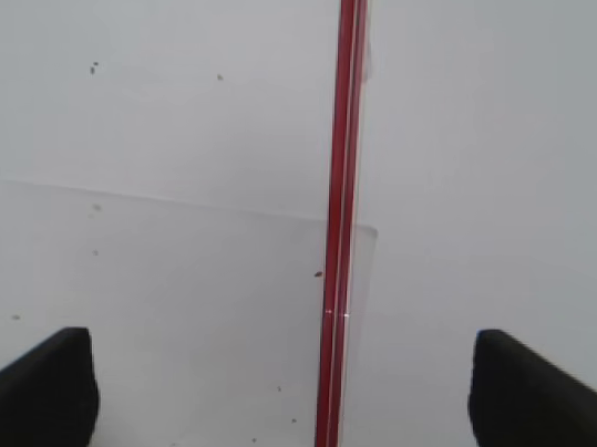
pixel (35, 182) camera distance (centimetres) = 22.3
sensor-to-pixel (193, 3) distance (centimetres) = 21.6
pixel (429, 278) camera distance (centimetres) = 23.9
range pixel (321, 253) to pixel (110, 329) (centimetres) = 9.8
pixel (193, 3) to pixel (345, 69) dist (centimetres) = 6.6
